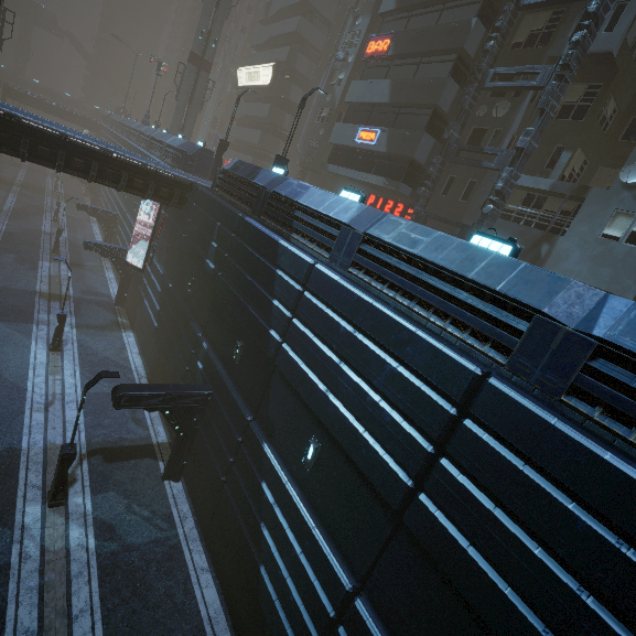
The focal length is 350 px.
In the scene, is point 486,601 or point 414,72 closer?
point 486,601

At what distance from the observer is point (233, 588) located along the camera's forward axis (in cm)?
1234

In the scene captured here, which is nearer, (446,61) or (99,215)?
(446,61)

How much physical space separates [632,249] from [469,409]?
14.0m

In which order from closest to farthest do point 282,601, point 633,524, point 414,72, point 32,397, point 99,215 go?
point 633,524 → point 282,601 → point 32,397 → point 414,72 → point 99,215

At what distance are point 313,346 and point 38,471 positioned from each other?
12694 mm

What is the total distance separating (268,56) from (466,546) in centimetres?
4962

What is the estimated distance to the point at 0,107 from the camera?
14337 mm

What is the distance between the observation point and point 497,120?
65.3 feet

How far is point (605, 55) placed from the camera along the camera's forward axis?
1650 cm

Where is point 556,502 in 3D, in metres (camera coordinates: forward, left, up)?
(5.54, -3.68, -2.83)

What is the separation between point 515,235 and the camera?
60.7 feet

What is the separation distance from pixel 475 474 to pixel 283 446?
621cm

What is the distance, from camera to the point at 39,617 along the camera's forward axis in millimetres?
10393

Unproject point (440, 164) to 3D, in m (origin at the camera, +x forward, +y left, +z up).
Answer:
(20.41, -7.16, 9.02)

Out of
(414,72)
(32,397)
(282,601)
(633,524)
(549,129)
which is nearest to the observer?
(633,524)

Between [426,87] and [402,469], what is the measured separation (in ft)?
70.3

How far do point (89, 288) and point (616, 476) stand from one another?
34.4 metres

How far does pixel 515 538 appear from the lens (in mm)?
5911

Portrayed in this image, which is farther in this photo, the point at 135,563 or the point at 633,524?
the point at 135,563

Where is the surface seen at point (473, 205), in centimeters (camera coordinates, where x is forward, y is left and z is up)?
(2045, -909, 662)

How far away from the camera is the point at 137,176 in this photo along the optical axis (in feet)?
61.9

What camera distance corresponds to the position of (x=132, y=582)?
12.1m
